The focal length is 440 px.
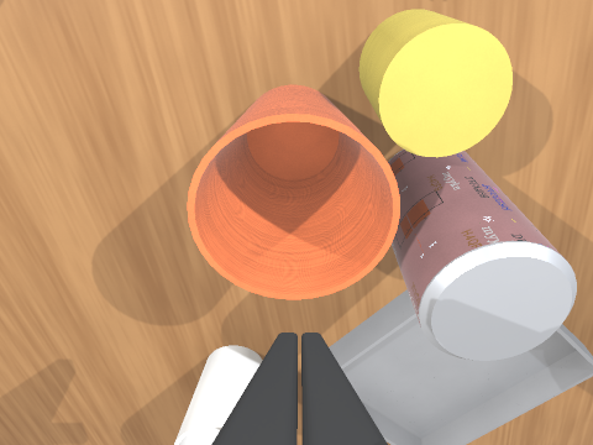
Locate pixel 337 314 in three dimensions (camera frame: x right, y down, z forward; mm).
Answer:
(33, 73, 346)

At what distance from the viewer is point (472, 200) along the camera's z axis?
7.91 inches

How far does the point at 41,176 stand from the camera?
0.283 metres

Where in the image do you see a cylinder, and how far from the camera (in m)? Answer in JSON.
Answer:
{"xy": [435, 82], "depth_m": 0.190}

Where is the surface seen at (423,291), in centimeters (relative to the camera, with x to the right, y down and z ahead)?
(5.4, 2.9, 18.5)

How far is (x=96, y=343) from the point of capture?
35.9 centimetres

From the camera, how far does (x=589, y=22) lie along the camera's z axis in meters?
0.239

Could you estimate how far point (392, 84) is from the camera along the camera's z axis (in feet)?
0.625

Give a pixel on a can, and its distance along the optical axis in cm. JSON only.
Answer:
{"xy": [475, 261], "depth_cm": 17.2}

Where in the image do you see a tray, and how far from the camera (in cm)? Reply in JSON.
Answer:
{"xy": [447, 386], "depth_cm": 38.6}

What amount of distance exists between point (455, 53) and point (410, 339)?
0.790 ft

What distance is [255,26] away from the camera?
0.239 metres

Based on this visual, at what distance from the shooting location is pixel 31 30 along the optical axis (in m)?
0.238

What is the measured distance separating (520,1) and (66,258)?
0.332 m

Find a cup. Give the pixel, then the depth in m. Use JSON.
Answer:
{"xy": [293, 199], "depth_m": 0.264}

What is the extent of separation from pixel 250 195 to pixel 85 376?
25.3 cm

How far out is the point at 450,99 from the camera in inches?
7.64
